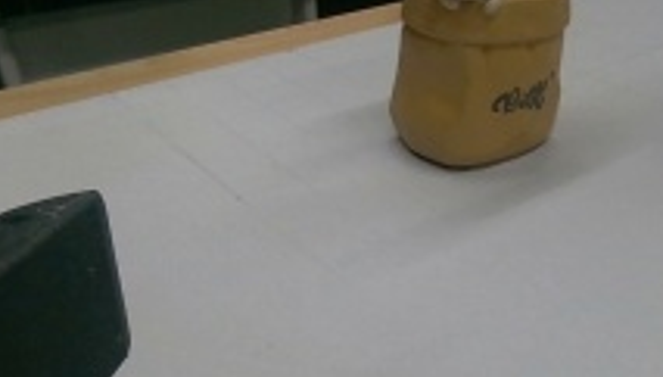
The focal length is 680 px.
Now determine: the spot at pixel x=328, y=29 or the cup located at x=480, y=73, which is farther from the camera?
the spot at pixel x=328, y=29

Along the viewing direction, how far away is the spot at pixel x=627, y=219?
I'd estimate 10.9 inches.

The spot at pixel x=147, y=225 is how far from the camera?
It's about 11.5 inches away.

What distance separates the spot at pixel x=602, y=341 from the camera?
About 8.4 inches from the camera.

For this image, determine the depth of the spot at pixel x=434, y=138.
About 12.5 inches.

